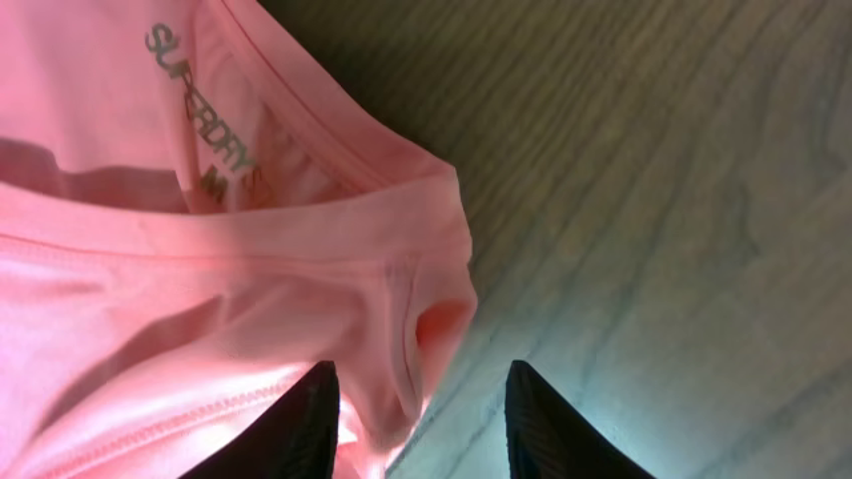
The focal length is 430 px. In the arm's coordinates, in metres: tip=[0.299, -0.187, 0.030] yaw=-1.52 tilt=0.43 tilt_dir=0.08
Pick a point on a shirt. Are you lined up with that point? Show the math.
Shirt: pixel (161, 266)
Where the gripper would land: (423, 365)
Offset right in the picture ≈ -0.077 m
Offset up in the picture ≈ 0.026 m
Picture right, in the arm's axes = (cos(yaw), sin(yaw)) = (cos(-1.52), sin(-1.52)) = (0.051, -0.999)
Picture up, in the arm's axes = (-sin(yaw), cos(yaw)) = (0.999, 0.051)
Move = offset right × picture right + offset up × picture up = -0.077 × (0.051, -0.999) + 0.026 × (0.999, 0.051) = (0.022, 0.078) m
New position = tip + move = (0.299, -0.187) + (0.022, 0.078) = (0.321, -0.109) m
Distance to move = √(0.022² + 0.078²) = 0.081 m
Lined up (within 0.02 m)? 0.081 ≥ 0.02, so no
